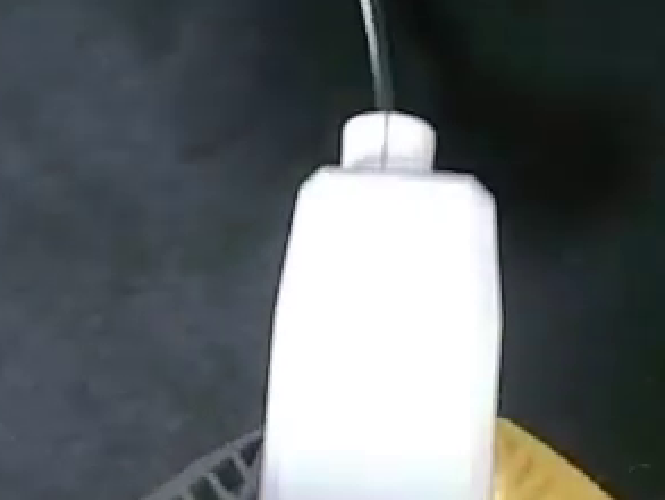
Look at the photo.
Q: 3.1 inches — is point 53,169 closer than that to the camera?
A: no
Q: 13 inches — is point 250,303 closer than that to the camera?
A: yes
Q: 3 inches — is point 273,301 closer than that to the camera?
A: no
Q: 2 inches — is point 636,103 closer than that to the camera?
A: no
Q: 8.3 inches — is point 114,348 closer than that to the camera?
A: yes
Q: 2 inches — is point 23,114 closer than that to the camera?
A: no
